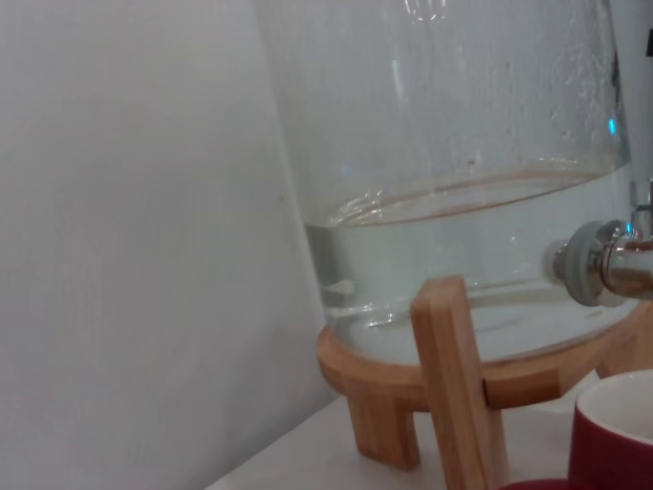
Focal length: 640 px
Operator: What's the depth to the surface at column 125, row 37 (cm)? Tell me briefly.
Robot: Close to 37.7 centimeters.
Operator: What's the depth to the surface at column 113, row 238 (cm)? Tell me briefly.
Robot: Close to 37.2 centimeters.
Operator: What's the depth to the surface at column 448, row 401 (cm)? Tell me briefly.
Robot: Close to 22.4 centimeters.
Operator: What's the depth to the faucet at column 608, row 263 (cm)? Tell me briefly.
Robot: Close to 24.5 centimeters.
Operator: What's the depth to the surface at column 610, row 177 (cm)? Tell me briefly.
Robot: Close to 25.9 centimeters.
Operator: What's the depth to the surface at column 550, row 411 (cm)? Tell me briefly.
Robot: Close to 41.8 centimeters.
